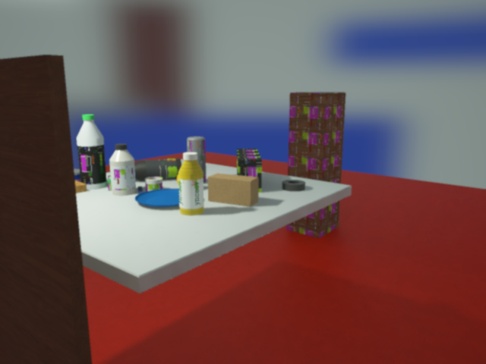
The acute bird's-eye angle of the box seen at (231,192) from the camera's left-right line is 25 degrees.
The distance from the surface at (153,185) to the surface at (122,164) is 0.097 meters.
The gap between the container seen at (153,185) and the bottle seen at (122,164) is 0.025 meters.
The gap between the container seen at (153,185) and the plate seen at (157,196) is 0.014 meters.
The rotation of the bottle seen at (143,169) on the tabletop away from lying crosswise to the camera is 18 degrees.
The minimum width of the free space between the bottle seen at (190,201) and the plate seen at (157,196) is 0.007 meters.
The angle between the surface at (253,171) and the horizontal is 90 degrees.
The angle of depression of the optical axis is 13 degrees.
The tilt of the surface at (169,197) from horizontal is 1 degree.
